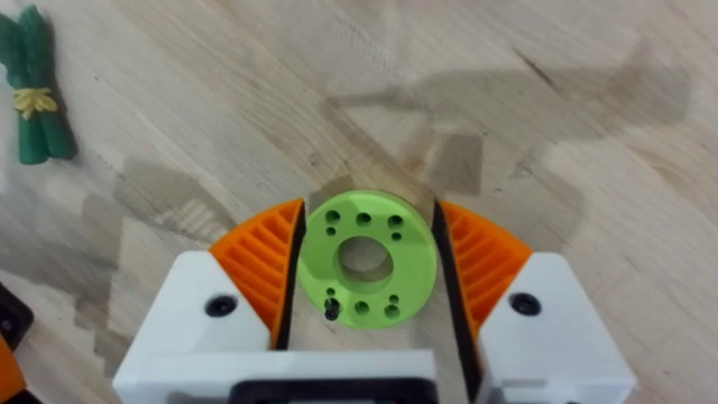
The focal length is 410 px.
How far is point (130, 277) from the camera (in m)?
0.31
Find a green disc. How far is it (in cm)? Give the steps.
Position in the image: (370, 303)
Edges: (367, 191), (367, 328)
Apparent span = 328 - 191 = 137 px
Physical span ~ 8.8 cm
Distance = focal length * physical span / apparent span = 410 * 8.8 / 137 = 26.3 cm
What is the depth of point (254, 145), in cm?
26.9
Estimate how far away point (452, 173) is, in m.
0.25
